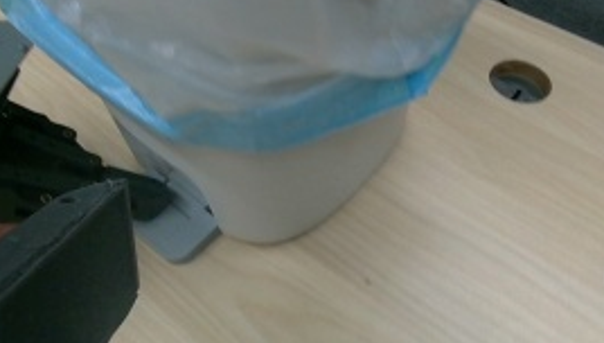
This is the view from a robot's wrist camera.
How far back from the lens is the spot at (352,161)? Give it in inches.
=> about 11.4 inches
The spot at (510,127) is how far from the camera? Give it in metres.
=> about 0.363 metres
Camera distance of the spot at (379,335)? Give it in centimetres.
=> about 27.8 centimetres
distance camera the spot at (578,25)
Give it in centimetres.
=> about 141.7 centimetres
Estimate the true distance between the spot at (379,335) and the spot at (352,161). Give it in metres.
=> about 0.101 metres
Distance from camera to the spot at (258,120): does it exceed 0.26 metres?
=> no
